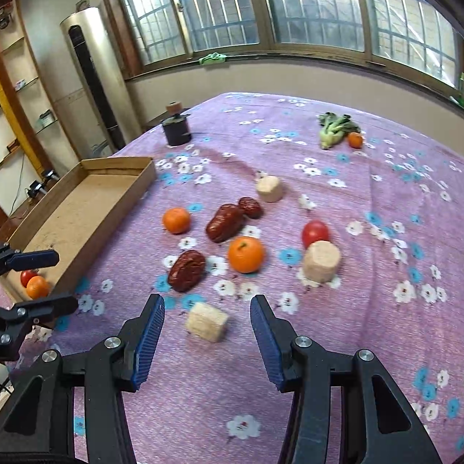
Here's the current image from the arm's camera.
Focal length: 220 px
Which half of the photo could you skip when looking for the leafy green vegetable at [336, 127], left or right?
Left.
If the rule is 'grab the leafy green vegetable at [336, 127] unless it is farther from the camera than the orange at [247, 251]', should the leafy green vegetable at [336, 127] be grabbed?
No.
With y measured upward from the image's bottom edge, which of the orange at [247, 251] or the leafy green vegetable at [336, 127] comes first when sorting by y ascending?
The orange.
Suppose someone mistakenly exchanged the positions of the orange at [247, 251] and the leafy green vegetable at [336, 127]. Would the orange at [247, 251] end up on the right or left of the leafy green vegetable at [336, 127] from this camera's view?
Right.
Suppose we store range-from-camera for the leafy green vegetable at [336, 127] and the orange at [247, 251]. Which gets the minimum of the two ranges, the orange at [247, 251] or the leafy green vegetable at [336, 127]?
The orange.
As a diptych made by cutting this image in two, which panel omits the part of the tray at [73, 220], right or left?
Right.
